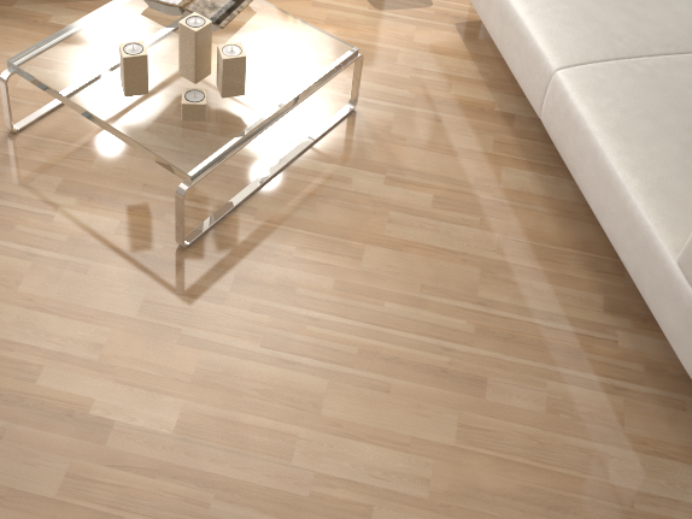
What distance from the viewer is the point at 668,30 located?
3009mm

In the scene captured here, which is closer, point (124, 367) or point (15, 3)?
point (124, 367)

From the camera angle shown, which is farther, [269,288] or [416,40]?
[416,40]

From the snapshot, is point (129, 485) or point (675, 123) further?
point (675, 123)

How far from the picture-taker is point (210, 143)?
2727 mm

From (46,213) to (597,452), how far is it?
4.96ft

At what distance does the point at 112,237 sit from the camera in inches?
111

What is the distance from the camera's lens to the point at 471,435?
2.53 meters

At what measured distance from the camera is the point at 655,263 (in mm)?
2506

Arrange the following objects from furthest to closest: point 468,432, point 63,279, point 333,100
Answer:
point 333,100 → point 63,279 → point 468,432

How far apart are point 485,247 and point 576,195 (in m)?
0.37

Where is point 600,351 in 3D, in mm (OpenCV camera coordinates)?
(631, 218, 2732)

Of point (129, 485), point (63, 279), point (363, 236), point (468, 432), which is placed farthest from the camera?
point (363, 236)

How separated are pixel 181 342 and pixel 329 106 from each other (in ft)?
3.24

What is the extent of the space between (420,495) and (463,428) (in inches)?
8.0

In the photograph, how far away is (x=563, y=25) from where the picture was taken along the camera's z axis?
9.81 ft

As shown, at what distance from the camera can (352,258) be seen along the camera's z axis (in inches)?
112

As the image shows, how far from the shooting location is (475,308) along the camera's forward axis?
2781 millimetres

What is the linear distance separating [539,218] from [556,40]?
1.66 feet

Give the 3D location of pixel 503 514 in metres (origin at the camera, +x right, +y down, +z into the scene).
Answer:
(0.33, 0.53, 2.41)

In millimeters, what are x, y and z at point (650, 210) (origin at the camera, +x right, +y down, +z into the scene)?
(717, -119, 2535)

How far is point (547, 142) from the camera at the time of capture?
3.24m

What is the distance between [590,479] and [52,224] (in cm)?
148
